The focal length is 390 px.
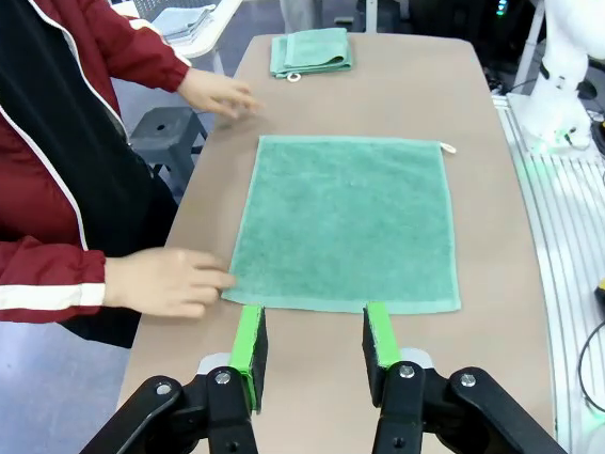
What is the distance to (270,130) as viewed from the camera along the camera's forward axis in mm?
748

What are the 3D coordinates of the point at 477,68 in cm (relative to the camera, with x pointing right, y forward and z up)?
(42.5, 82.6, 38.6)

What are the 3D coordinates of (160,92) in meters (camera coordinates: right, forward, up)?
(-0.967, 2.405, 0.906)

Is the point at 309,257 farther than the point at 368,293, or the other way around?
the point at 309,257

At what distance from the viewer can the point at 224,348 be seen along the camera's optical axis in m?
0.508

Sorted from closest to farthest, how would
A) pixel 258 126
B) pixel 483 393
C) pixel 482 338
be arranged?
pixel 483 393 → pixel 482 338 → pixel 258 126

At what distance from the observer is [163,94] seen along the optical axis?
239.3 cm

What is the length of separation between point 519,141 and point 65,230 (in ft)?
3.218

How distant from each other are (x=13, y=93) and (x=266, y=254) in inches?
16.54

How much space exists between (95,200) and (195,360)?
273 millimetres

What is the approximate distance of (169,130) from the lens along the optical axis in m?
1.498

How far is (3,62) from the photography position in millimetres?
319

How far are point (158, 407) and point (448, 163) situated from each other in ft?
2.165

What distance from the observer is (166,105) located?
2.318 meters

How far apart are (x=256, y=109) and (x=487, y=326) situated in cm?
55.5

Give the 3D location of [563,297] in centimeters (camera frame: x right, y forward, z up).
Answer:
(50.7, 62.6, -13.9)

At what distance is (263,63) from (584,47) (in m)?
0.750

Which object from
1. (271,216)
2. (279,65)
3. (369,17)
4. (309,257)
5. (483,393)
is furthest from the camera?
(369,17)

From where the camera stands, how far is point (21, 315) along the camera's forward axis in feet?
1.211

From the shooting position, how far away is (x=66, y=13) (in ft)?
1.373

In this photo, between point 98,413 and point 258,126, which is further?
point 98,413

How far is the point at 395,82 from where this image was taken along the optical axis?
2.635 feet

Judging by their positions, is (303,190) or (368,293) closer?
(368,293)
